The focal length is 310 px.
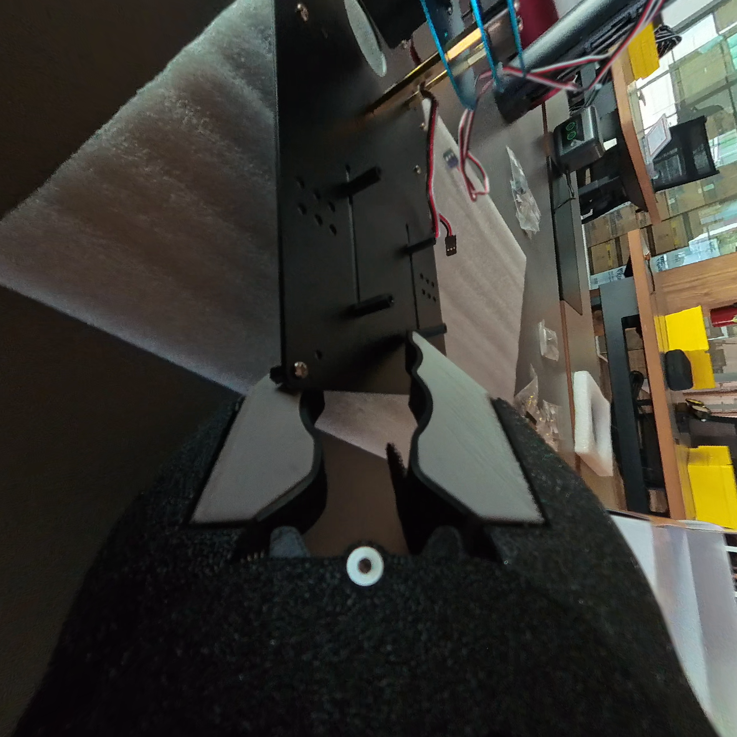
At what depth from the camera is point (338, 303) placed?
11.9cm

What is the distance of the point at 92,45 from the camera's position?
11.0 cm

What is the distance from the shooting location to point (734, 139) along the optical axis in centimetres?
302.1

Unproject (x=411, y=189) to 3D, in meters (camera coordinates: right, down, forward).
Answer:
(0.024, -0.101, 0.175)

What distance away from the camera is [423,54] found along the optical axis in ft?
0.88

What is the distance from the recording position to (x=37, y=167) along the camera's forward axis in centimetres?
9.6

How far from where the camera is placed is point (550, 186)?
1.615 ft

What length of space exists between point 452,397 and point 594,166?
281.4 cm

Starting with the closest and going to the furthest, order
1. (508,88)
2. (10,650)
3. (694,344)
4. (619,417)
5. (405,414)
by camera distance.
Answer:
(10,650), (405,414), (508,88), (619,417), (694,344)

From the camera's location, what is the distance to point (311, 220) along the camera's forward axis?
0.11 metres

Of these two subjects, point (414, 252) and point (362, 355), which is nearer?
point (362, 355)

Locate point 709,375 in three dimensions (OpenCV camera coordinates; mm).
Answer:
(1342, 26, 1218)

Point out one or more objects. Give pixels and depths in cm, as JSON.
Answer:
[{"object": "white foam sheet", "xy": [159, 199], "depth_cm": 11.6}]

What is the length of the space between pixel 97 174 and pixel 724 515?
164.3 centimetres

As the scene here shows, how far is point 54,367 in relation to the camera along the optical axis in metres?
0.09

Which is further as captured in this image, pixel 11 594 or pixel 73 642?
pixel 11 594

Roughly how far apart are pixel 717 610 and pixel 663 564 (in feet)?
1.21

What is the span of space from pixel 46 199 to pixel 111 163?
0.02 meters
